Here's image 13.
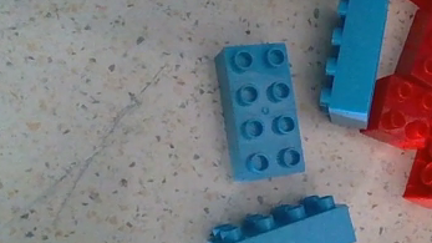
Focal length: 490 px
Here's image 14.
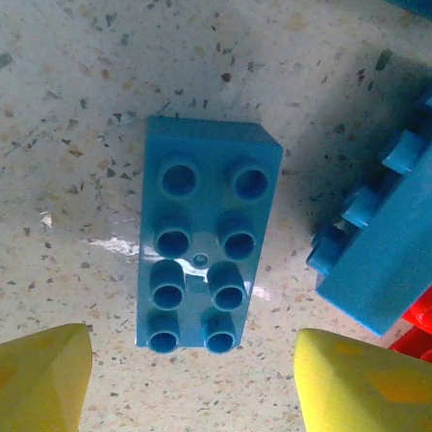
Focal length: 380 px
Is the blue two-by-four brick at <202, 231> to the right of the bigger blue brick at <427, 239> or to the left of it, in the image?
left
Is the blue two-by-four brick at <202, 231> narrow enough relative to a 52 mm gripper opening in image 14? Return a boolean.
true
